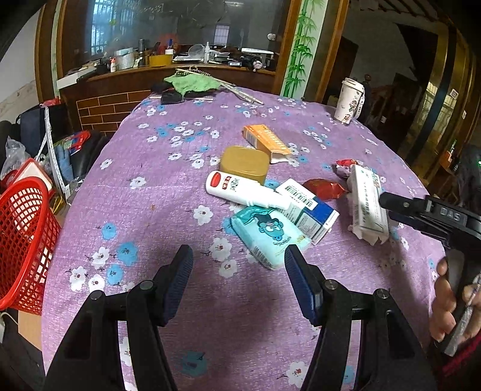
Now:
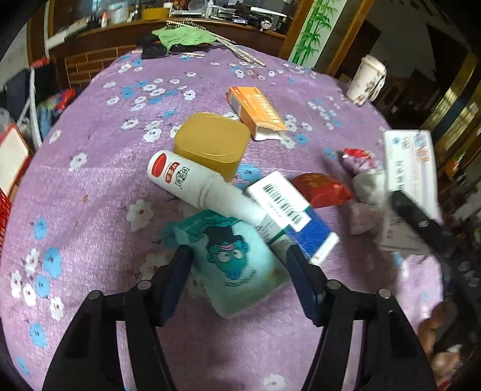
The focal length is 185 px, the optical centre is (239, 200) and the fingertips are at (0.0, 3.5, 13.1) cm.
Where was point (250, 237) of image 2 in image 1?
[282, 219]
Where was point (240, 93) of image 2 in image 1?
[254, 130]
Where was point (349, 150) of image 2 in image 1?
[340, 162]
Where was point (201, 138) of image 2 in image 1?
[239, 161]
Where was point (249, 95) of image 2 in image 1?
[260, 131]
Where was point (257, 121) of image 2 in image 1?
[271, 149]
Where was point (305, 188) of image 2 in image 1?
[311, 187]
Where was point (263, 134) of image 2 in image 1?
[275, 158]
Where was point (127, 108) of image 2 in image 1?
[167, 144]
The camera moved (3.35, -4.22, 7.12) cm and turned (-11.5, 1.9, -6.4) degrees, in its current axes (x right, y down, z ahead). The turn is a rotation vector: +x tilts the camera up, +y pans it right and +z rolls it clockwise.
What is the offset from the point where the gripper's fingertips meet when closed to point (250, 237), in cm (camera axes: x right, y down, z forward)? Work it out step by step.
Same point in image 1: (282, 219)
Lens distortion: small
Corrected for the turn = (282, 219) rotated by (11.5, -1.9, 6.4) degrees = (275, 186)
Disparity in y = 186 − 237 = -51 px
Pixels from centre = 186 − 200 = -14 px
Depth = (focal length × move down − pixels from centre × move ahead) ÷ disparity = (185 × (-4.22) − (-14) × 7.12) ÷ (-51) = (-780.7 − (-99.68)) ÷ (-51) = -681.02 ÷ (-51) = 13.4 cm
Right of the camera = (x − centre x) × depth ÷ focal length = (250 − 239) × 13.4 ÷ 185 = 0.8 cm
Down from the camera = (y − centre y) × depth ÷ focal length = (237 − 200) × 13.4 ÷ 185 = 2.7 cm
Offset = (right, down, depth) − fingertips = (0.8, 2.7, 13.4) − (0.0, 3.5, 13.1) = (0.8, -0.8, 0.3) cm
Would the fingertips close on that exact spot? maybe
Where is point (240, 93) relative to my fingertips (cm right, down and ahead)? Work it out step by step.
Same point in image 1: (254, 130)
Lens distortion: large, but it mostly cancels out here
Corrected for the turn = (254, 130) rotated by (11.5, -1.9, 6.4) degrees = (260, 86)
Disparity in x = 260 − 240 = 20 px
Pixels from centre = 260 − 239 = 21 px
Depth = (focal length × move right − pixels from centre × move ahead) ÷ disparity = (185 × 3.35 − 21 × 7.12) ÷ 20 = (619.75 − 149.52) ÷ 20 = 470.23 ÷ 20 = 23.5 cm
Right of the camera ≈ 0.2 cm
Down from the camera ≈ -15.4 cm
Offset = (right, down, depth) − fingertips = (0.2, -15.4, 23.5) − (0.0, 3.5, 13.1) = (0.2, -18.9, 10.4) cm
Would the fingertips close on that exact spot? no
